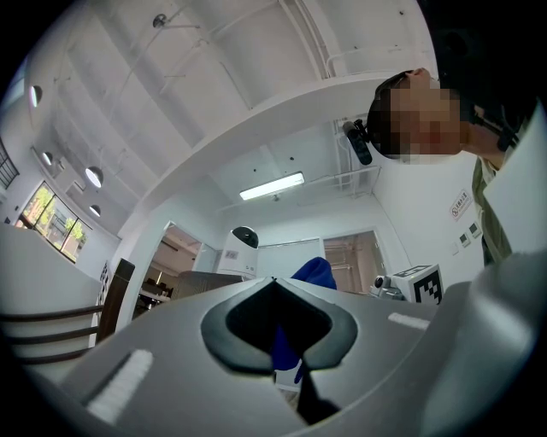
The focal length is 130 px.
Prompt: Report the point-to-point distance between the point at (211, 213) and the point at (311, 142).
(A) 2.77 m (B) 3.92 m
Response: A

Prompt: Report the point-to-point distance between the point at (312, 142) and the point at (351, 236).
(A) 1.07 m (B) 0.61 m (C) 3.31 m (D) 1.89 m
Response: D

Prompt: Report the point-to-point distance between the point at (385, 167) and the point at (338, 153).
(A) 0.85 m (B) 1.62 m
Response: A

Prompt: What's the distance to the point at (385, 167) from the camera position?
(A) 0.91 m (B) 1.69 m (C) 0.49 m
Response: B

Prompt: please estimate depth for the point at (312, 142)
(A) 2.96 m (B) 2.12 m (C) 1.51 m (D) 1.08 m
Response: B

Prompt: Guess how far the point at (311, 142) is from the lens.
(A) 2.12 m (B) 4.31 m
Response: A

